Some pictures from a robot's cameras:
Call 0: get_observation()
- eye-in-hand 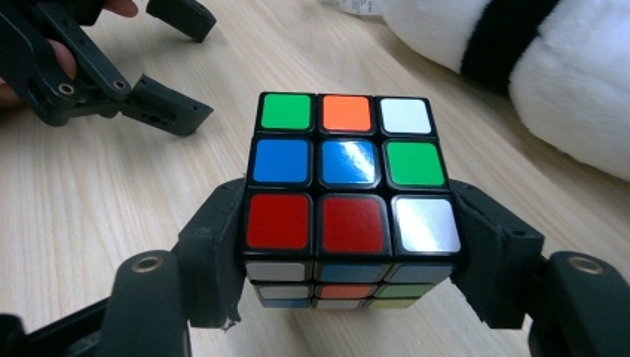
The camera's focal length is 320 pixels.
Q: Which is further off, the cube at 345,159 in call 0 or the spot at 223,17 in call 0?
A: spot at 223,17 in call 0
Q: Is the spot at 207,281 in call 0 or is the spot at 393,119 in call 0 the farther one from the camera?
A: spot at 393,119 in call 0
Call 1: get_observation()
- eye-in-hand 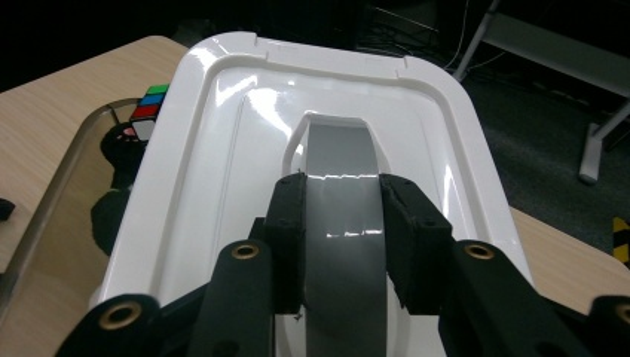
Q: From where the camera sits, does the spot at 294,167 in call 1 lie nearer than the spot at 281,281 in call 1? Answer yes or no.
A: no
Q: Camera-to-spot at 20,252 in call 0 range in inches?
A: 5.9
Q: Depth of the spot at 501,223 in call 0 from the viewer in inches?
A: 2.7
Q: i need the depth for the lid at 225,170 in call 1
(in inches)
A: 5.6
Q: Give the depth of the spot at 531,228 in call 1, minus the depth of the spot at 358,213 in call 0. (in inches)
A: 12.8
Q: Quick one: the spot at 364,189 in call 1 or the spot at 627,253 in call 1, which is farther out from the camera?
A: spot at 627,253 in call 1
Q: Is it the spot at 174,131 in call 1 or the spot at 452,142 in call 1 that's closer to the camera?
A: spot at 174,131 in call 1
